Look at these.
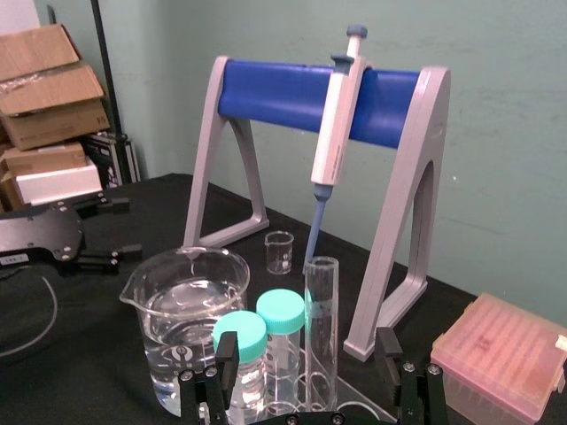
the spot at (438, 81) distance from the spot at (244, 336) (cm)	25.1
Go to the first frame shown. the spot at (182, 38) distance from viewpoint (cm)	116.5
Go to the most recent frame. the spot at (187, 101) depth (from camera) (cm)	126.1
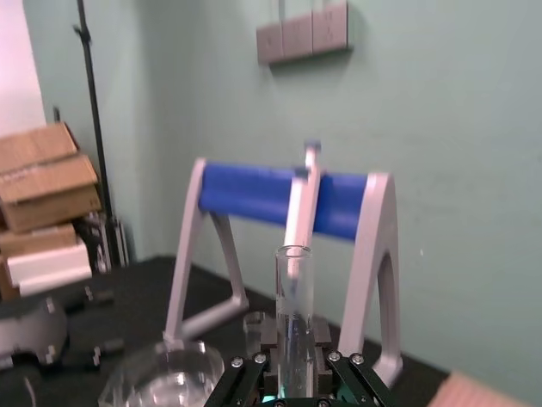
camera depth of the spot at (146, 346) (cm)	52.0
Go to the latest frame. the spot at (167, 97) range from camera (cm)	126.9
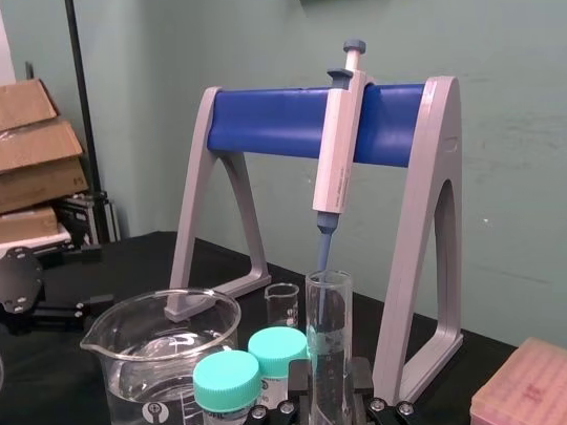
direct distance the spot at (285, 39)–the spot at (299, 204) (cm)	37.4
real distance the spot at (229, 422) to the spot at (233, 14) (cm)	102.4
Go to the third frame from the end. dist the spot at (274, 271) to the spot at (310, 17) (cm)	63.4
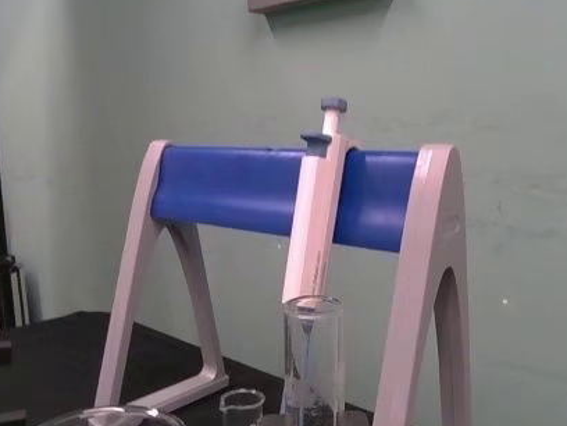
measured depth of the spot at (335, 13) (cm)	85.9
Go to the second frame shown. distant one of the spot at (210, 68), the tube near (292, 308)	spot at (210, 68)
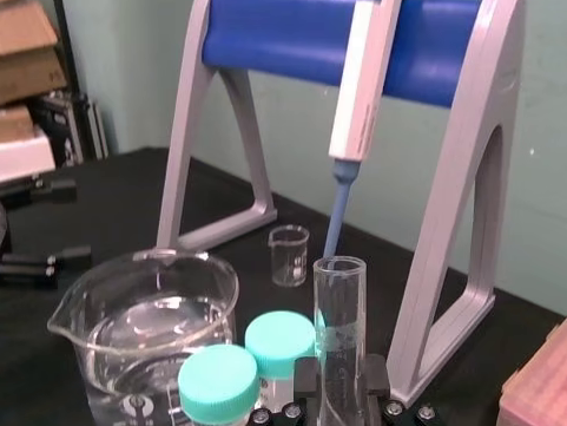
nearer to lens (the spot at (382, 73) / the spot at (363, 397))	spot at (363, 397)
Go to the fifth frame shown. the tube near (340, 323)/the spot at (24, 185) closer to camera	tube near (340, 323)
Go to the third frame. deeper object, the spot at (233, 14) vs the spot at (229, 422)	spot at (233, 14)
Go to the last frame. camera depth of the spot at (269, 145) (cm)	107.6
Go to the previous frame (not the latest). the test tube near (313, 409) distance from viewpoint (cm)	15.0
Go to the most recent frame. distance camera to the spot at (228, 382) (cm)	19.7
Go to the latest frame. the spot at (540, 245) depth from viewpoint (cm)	68.9
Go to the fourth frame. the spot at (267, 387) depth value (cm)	61.7
